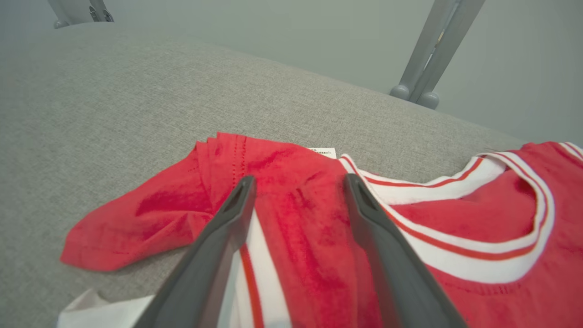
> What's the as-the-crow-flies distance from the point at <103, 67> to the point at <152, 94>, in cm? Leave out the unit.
10.2
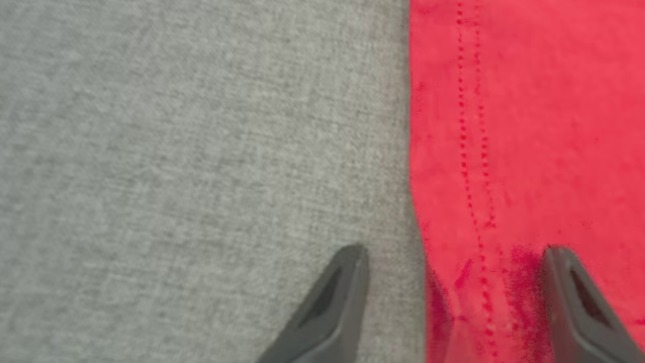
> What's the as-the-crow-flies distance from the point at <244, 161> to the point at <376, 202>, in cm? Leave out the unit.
2.8
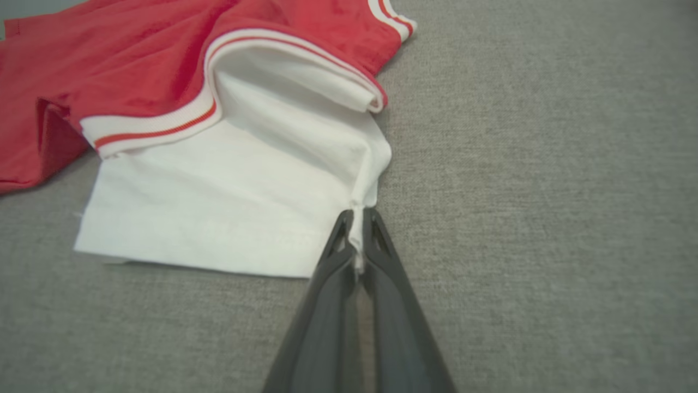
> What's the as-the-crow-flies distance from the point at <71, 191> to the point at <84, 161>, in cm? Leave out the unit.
1.8
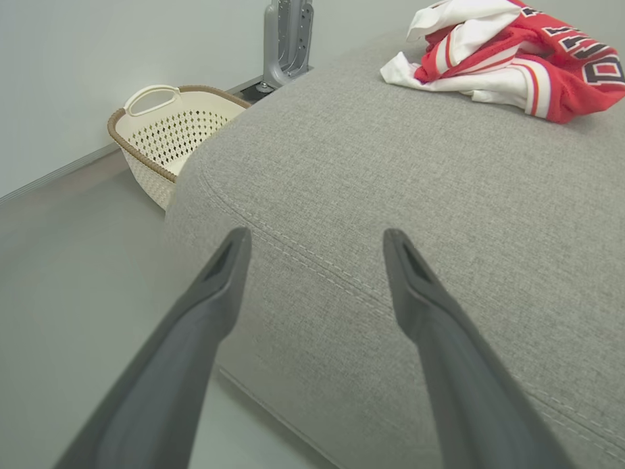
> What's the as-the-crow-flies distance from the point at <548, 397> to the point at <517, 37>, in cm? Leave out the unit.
27.6
